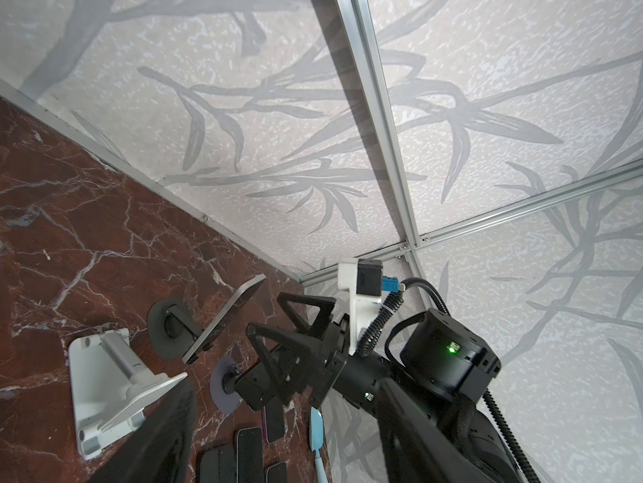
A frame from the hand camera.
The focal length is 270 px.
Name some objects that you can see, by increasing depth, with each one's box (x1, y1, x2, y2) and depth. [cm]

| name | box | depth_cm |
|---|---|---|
| white foldable stand | [69, 328, 187, 460] | 30.6 |
| black smartphone | [235, 427, 264, 483] | 46.3 |

